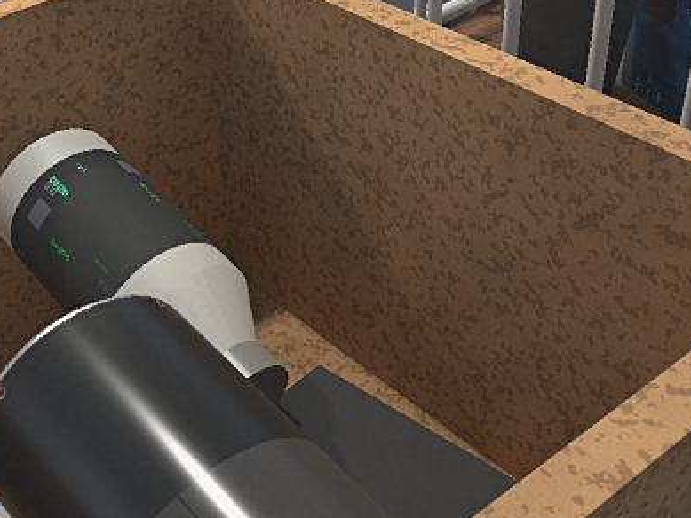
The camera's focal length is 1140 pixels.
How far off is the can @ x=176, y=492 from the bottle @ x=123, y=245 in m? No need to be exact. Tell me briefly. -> Close to 0.14 metres.
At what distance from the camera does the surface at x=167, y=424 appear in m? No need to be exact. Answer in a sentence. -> I'd say 0.28 metres.
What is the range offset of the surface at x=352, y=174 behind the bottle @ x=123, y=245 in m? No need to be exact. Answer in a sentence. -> It's 0.06 metres farther away.
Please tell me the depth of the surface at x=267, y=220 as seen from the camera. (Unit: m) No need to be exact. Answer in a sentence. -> The depth is 0.51 metres.
